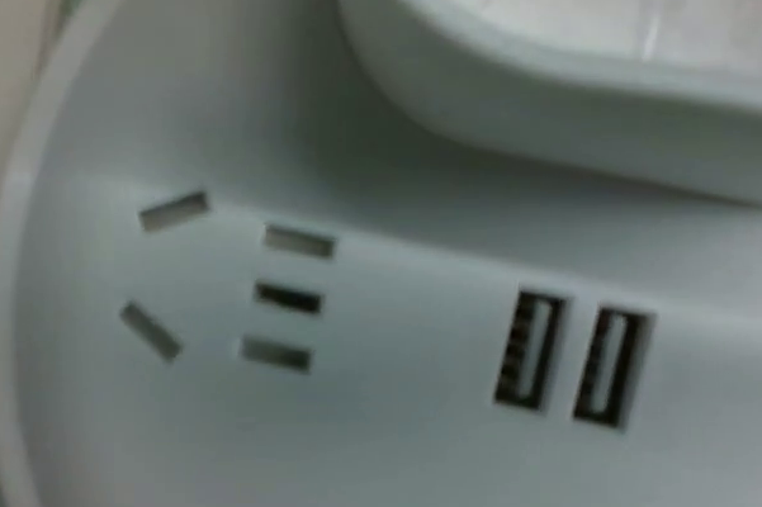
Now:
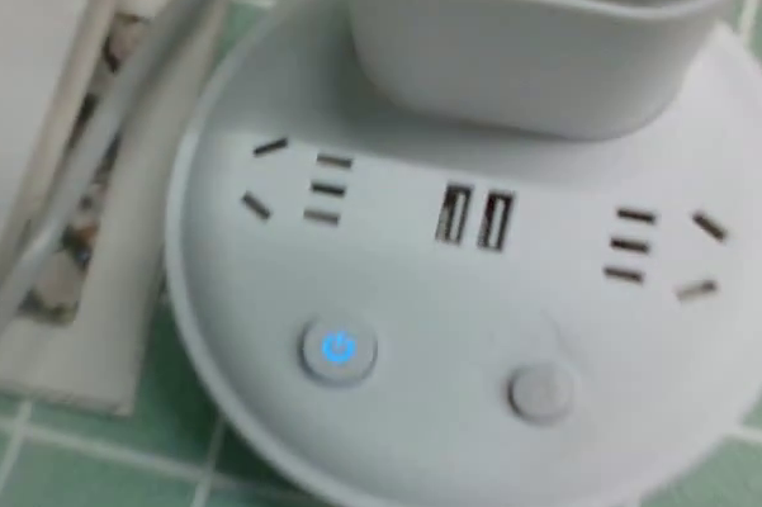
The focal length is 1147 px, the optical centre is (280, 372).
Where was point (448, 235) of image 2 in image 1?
[517, 386]
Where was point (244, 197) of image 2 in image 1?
[125, 309]
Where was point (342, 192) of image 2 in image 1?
[316, 304]
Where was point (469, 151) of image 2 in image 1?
[567, 221]
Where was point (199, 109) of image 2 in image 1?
[32, 118]
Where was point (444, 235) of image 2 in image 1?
[510, 387]
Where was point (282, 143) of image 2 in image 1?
[196, 202]
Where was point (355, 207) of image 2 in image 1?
[341, 335]
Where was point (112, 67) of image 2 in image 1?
out of view
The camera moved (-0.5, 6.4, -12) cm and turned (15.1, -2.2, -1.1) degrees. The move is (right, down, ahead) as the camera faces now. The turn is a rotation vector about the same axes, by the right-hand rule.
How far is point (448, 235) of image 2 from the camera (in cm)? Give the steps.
Same point in image 1: (517, 386)
Lens distortion: small
Corrected for the turn = (517, 386) rotated by (-15.1, 2.2, 1.1) degrees = (571, 703)
Shift in y = 703 - 235 = 468 px
Pixels from centre = 703 - 372 = 331 px
Depth = (focal length · move down - pixels from centre · move ahead) / shift = (1147 · 6.4 - 331 · (-12)) / 468 = (7340.8 - (-3972)) / 468 = 11312.8 / 468 = 24.2 cm
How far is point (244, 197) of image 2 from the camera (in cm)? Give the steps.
Same point in image 1: (125, 309)
Lens distortion: small
Corrected for the turn = (125, 309) rotated by (-15.1, 2.2, 1.1) degrees = (166, 612)
Shift in y = 612 - 197 = 415 px
Pixels from centre = 612 - 372 = 240 px
Depth = (focal length · move down - pixels from centre · move ahead) / shift = (1147 · 6.4 - 240 · (-12)) / 415 = (7340.8 - (-2880)) / 415 = 10220.8 / 415 = 24.6 cm
